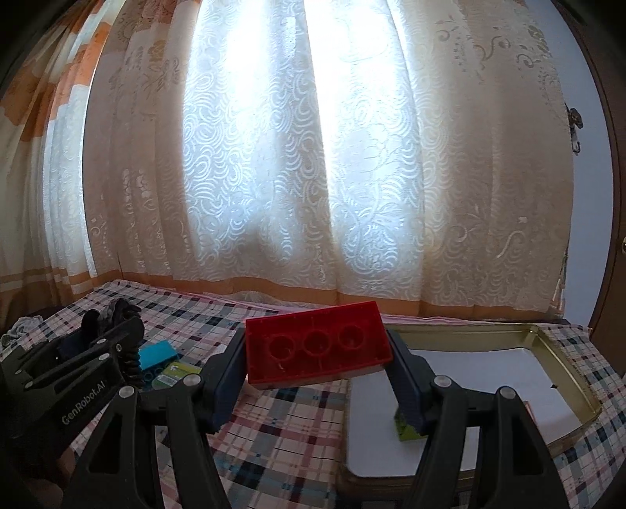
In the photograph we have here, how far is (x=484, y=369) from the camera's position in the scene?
23.7cm

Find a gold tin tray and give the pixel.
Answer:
[563, 364]

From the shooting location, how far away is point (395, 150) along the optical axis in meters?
0.292

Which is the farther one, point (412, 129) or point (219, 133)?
point (219, 133)

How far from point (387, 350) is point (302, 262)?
1.001 feet

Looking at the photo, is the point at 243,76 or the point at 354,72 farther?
the point at 243,76

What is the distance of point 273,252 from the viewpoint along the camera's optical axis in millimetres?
414

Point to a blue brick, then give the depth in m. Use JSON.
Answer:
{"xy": [156, 354], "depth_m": 0.232}

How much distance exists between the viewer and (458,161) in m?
0.287

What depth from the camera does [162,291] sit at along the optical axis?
18.14 inches

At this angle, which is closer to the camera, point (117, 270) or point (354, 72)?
point (354, 72)

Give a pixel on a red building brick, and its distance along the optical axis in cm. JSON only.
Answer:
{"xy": [297, 371], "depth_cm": 9.5}

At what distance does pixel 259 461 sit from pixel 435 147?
450 millimetres

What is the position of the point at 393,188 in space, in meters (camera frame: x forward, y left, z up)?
(0.313, -0.110, 0.114)

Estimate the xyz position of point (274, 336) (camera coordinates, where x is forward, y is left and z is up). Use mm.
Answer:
(102, 18, -29)

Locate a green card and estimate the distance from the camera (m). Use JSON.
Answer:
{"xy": [176, 371], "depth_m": 0.218}

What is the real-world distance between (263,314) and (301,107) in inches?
13.18

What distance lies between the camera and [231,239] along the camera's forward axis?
0.435 m

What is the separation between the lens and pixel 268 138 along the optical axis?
34.0 cm

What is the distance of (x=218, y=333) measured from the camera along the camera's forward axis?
343 millimetres

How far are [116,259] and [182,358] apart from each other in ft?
1.527
